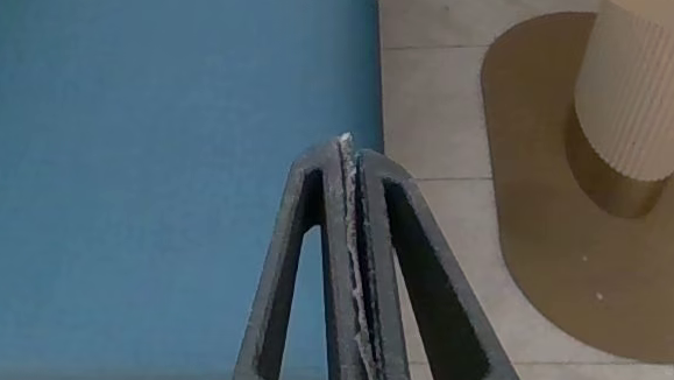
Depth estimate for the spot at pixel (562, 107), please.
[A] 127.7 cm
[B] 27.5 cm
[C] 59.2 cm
[A] 127.7 cm
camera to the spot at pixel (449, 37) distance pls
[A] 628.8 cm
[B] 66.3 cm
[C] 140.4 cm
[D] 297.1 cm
[C] 140.4 cm
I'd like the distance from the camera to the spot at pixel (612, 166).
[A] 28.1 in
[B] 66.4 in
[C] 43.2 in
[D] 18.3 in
[C] 43.2 in
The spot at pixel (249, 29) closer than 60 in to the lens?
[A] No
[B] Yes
[B] Yes
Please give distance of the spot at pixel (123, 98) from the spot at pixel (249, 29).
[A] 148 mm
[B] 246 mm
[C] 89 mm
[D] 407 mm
[A] 148 mm
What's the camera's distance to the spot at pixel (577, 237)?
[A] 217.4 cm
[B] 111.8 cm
[B] 111.8 cm
